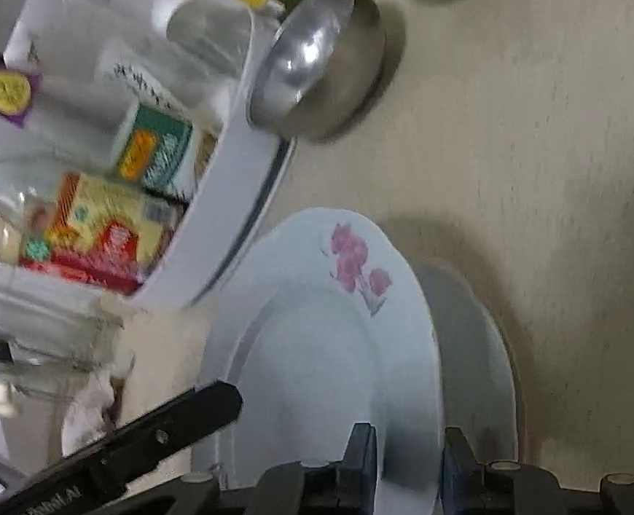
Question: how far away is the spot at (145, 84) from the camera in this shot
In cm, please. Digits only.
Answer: 43.1

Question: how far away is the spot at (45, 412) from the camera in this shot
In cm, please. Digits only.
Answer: 81.1

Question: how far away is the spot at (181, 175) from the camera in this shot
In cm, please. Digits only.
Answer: 40.1

